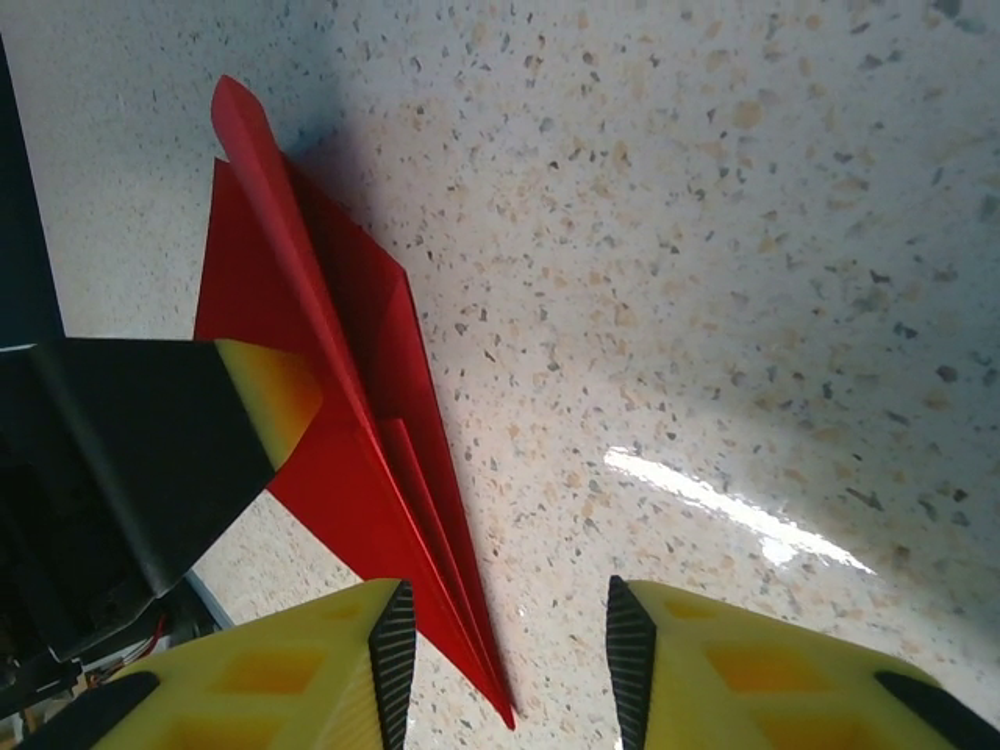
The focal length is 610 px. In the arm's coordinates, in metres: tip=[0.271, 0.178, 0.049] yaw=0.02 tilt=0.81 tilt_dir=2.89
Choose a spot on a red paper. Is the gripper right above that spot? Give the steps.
Red paper: at (360, 321)
Going straight down, the gripper lands at: (666, 513)
Offset right in the image ≈ -0.104 m
Offset up in the image ≈ 0.028 m
Image right, in the arm's axes = (cos(yaw), sin(yaw)) = (cos(0.02), sin(0.02)) = (1.000, 0.020)
Image up, in the arm's axes = (-sin(yaw), cos(yaw)) = (-0.020, 1.000)
Move = offset right * image right + offset up * image up = -0.104 * (1.000, 0.020) + 0.028 * (-0.020, 1.000) = (-0.105, 0.026) m
Goal = tip + move = (0.271, 0.178) + (-0.105, 0.026) = (0.166, 0.204) m
Distance to move = sqrt((-0.105)^2 + 0.026^2) = 0.108 m
Lined up (within 0.02 m)? 0.108 >= 0.02, so no
